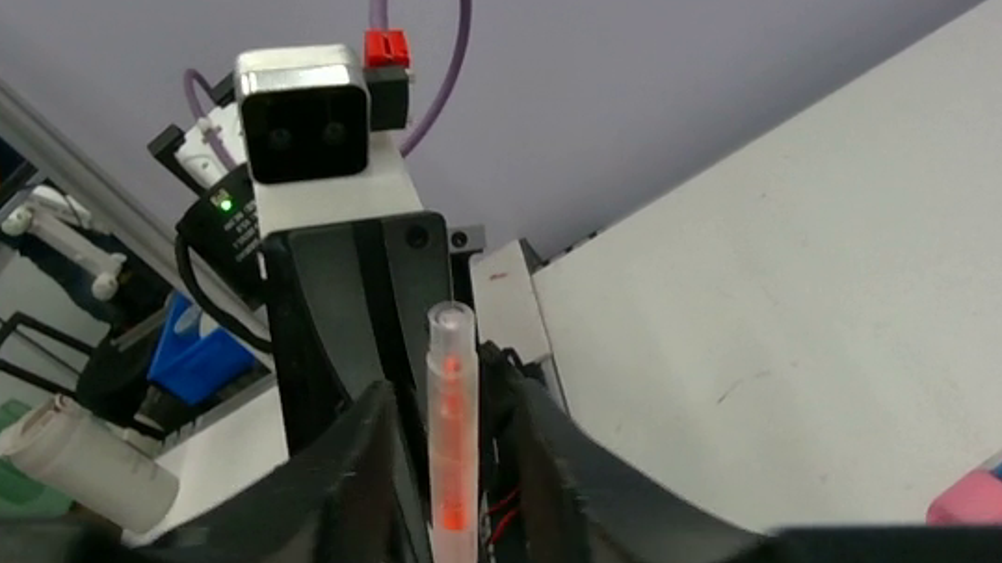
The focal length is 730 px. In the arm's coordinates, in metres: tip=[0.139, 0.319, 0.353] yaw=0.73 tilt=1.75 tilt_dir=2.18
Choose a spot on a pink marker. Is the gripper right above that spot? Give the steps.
Pink marker: at (991, 482)
Spot straight below the gripper: below the image
Offset right in the image ≈ 0.109 m
Offset up in the image ≈ 0.117 m
Image right, in the arm's axes = (cos(yaw), sin(yaw)) = (cos(0.73), sin(0.73)) = (0.745, 0.667)
Image up, in the arm's axes = (-sin(yaw), cos(yaw)) = (-0.667, 0.745)
Move = offset right * image right + offset up * image up = 0.109 * (0.745, 0.667) + 0.117 * (-0.667, 0.745) = (0.003, 0.160) m
Target = tip + move = (0.139, 0.319) + (0.003, 0.160) = (0.142, 0.479) m
Length of the move = sqrt(0.003^2 + 0.160^2) = 0.160 m
Lined up (within 0.02 m)? 0.160 >= 0.02, so no
